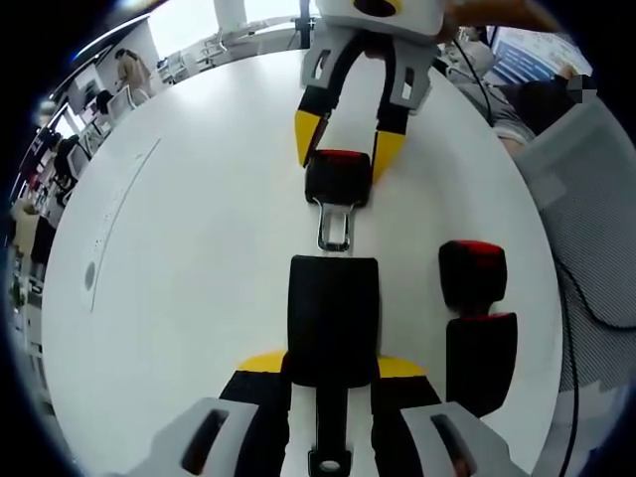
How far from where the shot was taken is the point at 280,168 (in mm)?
180

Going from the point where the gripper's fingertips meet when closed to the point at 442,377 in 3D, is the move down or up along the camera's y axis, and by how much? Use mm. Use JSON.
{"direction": "down", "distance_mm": 28}

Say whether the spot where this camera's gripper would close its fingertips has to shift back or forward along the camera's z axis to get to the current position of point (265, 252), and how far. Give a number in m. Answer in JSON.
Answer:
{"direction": "forward", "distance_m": 0.033}

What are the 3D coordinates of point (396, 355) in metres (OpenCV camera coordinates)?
(0.045, 0.066, 0.122)

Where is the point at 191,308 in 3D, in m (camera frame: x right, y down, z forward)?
(-0.104, 0.041, 0.133)

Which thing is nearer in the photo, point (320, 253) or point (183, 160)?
point (320, 253)

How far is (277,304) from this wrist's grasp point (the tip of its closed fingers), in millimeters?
49

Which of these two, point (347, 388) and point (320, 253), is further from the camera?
point (320, 253)

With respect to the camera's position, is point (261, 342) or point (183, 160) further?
point (183, 160)

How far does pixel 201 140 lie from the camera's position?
0.209 metres

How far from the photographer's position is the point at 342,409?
0.096 m

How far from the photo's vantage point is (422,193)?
0.553 feet

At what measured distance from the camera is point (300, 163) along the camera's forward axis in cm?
16.9

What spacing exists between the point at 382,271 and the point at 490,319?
3.27 inches

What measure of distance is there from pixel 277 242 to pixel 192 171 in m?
0.147

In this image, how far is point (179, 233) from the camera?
0.158 m

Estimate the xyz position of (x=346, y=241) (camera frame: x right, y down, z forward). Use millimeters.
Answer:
(13, -9, 149)

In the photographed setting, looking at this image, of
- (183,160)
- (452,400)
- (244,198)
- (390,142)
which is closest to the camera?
(452,400)

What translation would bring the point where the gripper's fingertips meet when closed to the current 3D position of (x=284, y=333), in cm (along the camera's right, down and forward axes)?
(-3.1, -0.7, 1.3)

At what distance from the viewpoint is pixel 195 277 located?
0.466 feet

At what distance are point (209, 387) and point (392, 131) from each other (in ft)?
0.753

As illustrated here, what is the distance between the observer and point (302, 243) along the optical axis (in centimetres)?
15.1

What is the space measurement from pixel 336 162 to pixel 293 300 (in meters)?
0.108

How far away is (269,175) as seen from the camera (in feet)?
0.581

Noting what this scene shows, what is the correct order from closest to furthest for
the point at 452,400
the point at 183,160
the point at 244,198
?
the point at 452,400, the point at 244,198, the point at 183,160

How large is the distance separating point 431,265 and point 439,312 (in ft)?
0.116

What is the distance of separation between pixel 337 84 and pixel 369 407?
23.8cm
